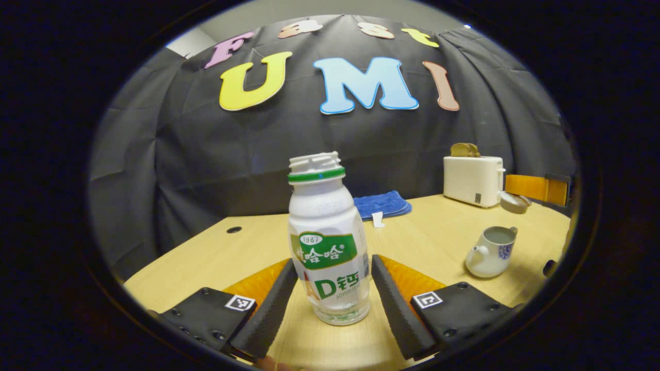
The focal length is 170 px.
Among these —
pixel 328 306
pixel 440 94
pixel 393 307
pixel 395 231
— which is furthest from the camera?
pixel 440 94

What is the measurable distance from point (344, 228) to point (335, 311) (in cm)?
9.9

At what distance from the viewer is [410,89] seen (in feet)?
1.521

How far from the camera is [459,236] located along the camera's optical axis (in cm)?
24.6

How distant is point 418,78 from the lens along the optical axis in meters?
0.450

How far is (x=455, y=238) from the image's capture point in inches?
9.65

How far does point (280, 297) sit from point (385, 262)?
9.1cm

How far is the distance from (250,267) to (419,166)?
0.599 meters

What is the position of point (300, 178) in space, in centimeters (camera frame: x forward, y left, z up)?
(9.9, 1.8, 0.8)

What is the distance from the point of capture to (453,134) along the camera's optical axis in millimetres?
486

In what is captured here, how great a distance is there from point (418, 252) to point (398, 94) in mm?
573

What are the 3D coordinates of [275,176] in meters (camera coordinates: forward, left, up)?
(0.541, 0.190, 0.047)

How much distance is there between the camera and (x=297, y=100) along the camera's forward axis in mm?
484

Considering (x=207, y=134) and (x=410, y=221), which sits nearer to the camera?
(x=410, y=221)

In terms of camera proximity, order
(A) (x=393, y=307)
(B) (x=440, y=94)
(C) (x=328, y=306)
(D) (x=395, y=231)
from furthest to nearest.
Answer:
(B) (x=440, y=94), (D) (x=395, y=231), (C) (x=328, y=306), (A) (x=393, y=307)

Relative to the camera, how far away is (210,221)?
578 millimetres

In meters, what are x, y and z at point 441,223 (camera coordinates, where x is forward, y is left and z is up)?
(0.323, -0.264, -0.095)

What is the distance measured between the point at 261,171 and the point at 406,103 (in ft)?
1.931

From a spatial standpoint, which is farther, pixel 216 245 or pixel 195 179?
pixel 195 179

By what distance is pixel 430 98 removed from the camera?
46.6 cm

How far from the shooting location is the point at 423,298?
61 millimetres

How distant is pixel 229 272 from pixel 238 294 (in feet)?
0.848

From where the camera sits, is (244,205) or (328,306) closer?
(328,306)
